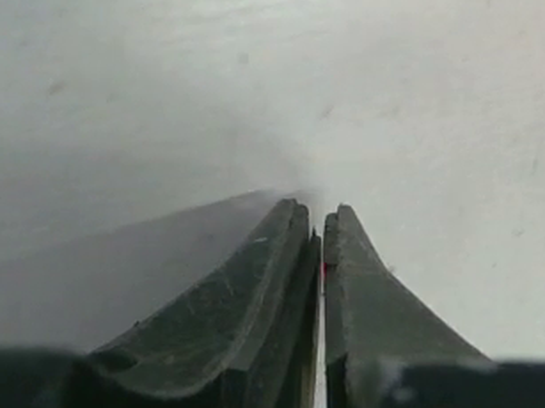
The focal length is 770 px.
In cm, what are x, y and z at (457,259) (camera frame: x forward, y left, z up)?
(18.6, -4.5, -1.3)

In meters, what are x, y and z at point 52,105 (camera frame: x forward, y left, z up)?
(0.127, 0.035, 0.016)

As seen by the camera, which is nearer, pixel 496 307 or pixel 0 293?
pixel 0 293

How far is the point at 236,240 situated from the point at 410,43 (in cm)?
5.9

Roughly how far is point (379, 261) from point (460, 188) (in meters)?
0.081

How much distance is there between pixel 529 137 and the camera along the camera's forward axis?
196 mm

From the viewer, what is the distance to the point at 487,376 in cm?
3.4

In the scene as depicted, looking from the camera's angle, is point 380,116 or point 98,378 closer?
point 98,378

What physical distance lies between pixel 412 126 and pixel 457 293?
0.147ft

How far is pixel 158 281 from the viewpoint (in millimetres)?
143

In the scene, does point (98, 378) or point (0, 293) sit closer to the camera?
point (98, 378)

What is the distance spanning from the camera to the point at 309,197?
158 millimetres

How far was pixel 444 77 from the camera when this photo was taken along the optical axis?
175mm

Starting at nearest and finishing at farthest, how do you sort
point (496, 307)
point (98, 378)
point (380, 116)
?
point (98, 378), point (380, 116), point (496, 307)

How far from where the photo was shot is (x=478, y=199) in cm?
18.8

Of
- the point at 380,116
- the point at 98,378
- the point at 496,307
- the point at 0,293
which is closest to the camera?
the point at 98,378

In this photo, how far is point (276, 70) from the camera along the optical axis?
149 millimetres

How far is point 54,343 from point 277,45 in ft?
0.219

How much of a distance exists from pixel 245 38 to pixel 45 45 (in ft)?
0.123

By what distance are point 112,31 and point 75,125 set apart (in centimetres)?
1.7

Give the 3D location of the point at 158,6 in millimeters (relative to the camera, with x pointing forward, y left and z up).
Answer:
(134, 20, 35)

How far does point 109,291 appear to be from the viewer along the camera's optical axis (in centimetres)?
13.8

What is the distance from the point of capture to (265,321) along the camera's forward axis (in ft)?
0.303
